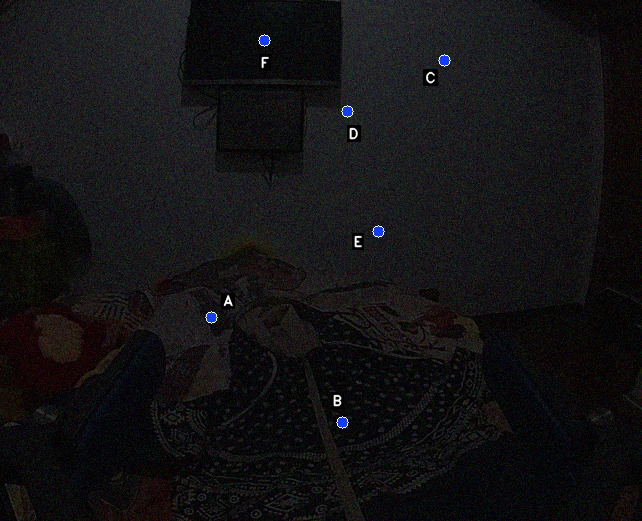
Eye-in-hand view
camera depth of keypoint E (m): 1.92
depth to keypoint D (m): 1.74
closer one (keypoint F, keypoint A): keypoint A
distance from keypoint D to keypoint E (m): 0.62
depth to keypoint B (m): 0.54
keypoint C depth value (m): 1.72
